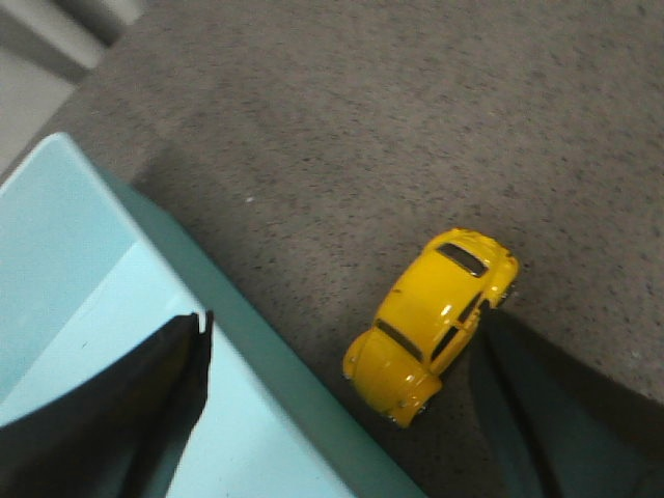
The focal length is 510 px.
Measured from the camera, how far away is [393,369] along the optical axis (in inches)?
9.59

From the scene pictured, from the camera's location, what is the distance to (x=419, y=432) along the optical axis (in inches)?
10.35

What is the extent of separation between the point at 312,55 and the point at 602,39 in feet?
0.64

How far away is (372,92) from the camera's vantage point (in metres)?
0.35

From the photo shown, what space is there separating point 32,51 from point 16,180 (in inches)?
8.11

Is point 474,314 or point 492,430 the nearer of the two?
point 492,430

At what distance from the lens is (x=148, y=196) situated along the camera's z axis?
406mm

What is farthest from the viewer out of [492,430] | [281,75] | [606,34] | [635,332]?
[281,75]

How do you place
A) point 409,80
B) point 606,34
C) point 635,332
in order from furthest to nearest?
1. point 409,80
2. point 606,34
3. point 635,332

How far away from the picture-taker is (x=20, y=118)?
1.495 ft

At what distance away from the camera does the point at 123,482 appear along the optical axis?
0.08m

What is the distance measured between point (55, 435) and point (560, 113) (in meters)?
0.30

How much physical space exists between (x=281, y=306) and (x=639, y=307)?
0.20 meters

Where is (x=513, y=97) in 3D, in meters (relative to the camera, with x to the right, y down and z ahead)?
(0.109, -0.078, 0.310)

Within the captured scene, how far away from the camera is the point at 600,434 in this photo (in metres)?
0.07

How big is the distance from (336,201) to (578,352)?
6.44 inches

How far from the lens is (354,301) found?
0.30 meters

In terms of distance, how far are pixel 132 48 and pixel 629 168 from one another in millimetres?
433

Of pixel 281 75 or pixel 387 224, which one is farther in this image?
pixel 281 75

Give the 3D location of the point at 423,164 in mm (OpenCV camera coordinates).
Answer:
(57, -38, 318)

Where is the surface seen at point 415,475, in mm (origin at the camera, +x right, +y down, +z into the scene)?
(41, 125, 257)

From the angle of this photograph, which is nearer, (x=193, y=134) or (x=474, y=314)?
(x=474, y=314)

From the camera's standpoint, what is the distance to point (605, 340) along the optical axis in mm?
245
